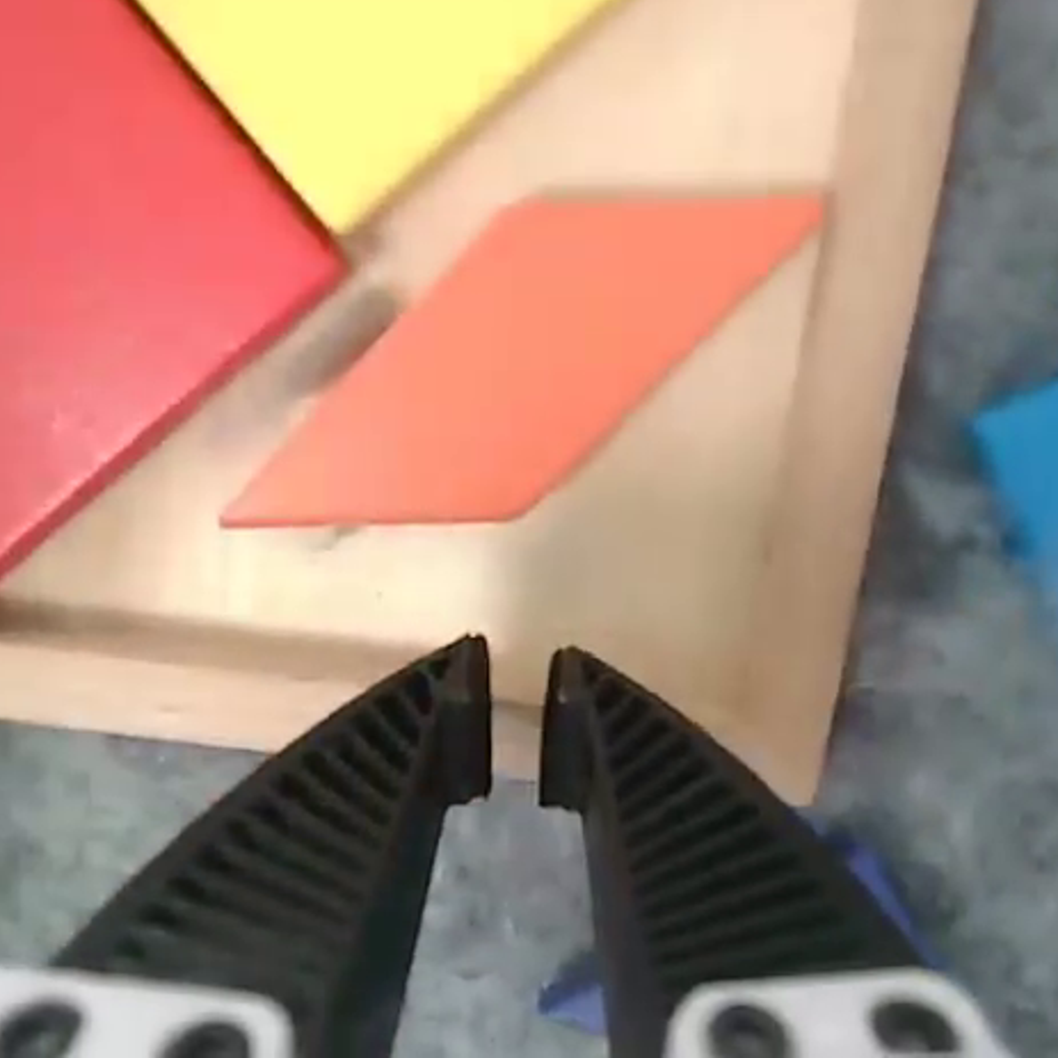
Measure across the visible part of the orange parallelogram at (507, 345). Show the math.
Physical span ≈ 2.6 cm
Opposite edges: (442, 279), (601, 442)
Span in pixels = √((601 − 442)² + (442 − 279)²) = 228 px
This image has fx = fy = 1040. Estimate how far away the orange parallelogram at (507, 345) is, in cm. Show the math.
Distance = focal length × physical span / span in pixels = 1040 × 2.6 / 228 = 11.9 cm
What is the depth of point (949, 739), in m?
0.130
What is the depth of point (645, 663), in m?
0.127
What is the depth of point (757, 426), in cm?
11.9
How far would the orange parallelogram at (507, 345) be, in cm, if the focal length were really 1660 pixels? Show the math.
Distance = focal length × physical span / span in pixels = 1660 × 2.6 / 228 = 18.9 cm
